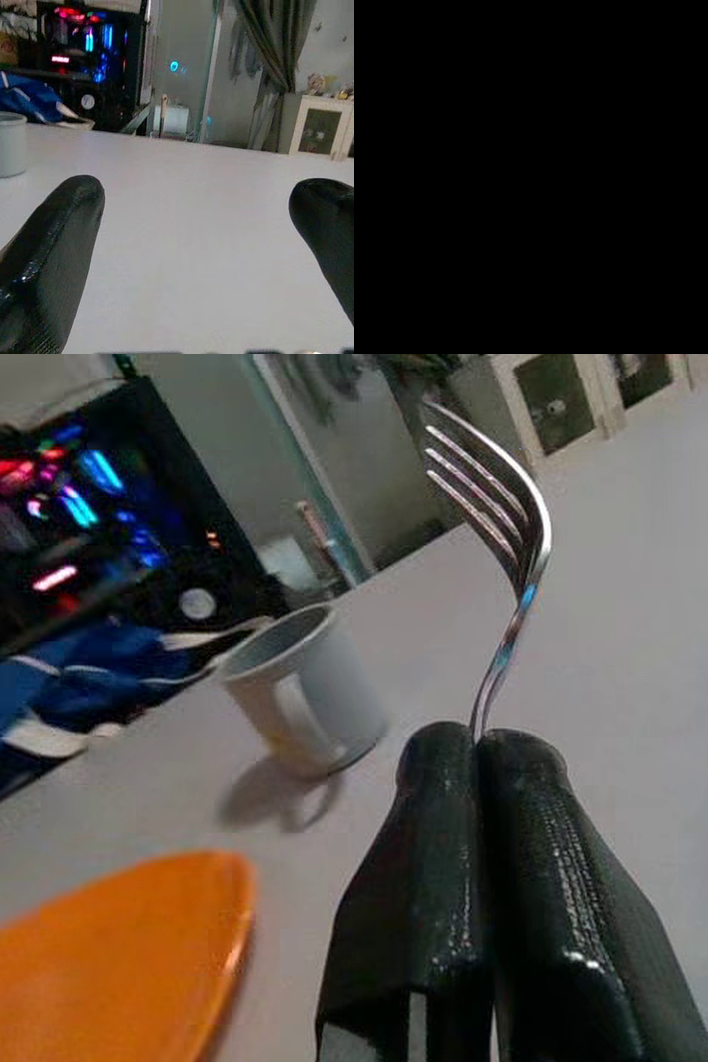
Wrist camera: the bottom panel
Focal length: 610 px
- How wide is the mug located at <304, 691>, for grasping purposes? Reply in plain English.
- That'd be about 2.8 inches.
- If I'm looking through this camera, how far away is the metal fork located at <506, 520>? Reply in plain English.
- Depth: 4.7 inches.
